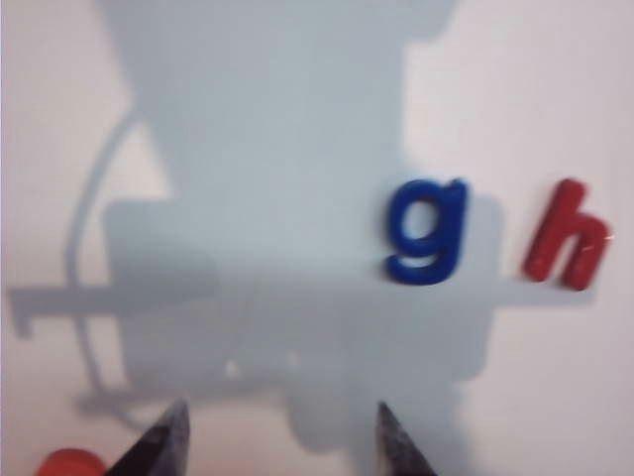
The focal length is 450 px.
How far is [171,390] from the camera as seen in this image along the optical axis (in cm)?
15.1

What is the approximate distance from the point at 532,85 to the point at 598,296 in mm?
73

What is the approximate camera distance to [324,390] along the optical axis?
0.154 metres

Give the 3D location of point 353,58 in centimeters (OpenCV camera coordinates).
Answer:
(0.8, -4.9, 12.3)

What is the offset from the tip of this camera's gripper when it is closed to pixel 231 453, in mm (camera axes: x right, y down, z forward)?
(-23, 39, 64)

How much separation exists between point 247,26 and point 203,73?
0.017 m

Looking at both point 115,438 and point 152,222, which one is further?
point 115,438

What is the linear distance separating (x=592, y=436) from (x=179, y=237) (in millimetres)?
162

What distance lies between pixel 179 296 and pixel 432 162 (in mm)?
88

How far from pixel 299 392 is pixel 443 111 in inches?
3.99

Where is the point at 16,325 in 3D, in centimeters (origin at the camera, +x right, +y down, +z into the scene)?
(-9.6, 2.8, 14.2)

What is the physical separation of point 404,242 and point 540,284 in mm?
48

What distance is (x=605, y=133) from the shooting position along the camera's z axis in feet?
0.436

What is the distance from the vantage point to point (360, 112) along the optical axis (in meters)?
0.128

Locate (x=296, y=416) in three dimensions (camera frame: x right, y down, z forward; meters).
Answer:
(-0.009, 0.062, 0.156)

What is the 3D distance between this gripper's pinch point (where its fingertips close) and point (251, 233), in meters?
0.057

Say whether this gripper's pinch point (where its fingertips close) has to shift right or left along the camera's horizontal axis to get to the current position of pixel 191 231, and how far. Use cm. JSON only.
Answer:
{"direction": "left", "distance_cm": 3.0}

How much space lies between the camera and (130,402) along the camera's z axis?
151mm

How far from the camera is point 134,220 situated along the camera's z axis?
13.4cm

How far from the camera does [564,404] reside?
0.160 m

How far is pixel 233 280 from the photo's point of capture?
0.462ft

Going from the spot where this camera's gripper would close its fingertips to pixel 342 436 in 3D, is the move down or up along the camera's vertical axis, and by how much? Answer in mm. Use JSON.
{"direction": "down", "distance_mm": 33}

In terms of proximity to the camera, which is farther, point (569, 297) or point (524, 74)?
point (569, 297)

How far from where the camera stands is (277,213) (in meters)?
0.135

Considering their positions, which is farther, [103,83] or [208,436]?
[208,436]
